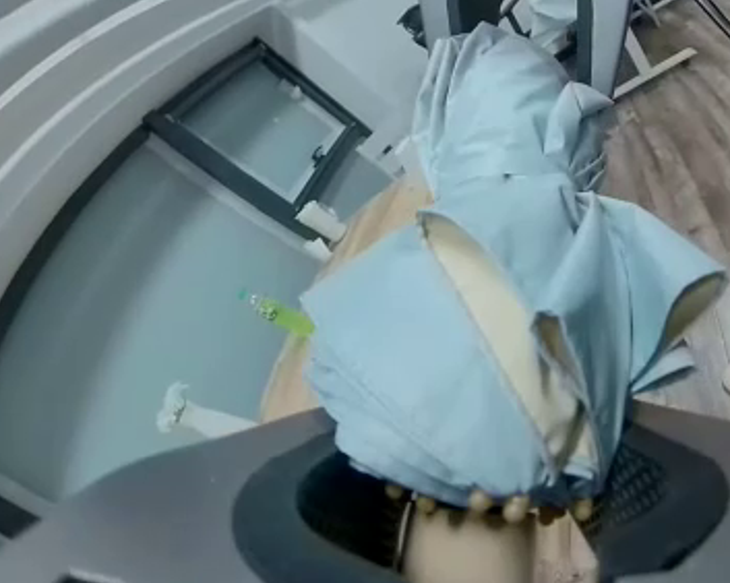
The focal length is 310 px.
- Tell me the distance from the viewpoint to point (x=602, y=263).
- 6.5 cm
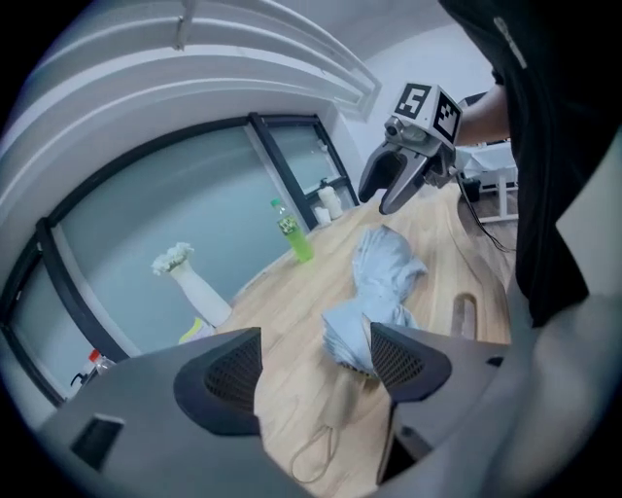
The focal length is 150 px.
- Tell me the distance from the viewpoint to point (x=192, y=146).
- 73.8 cm
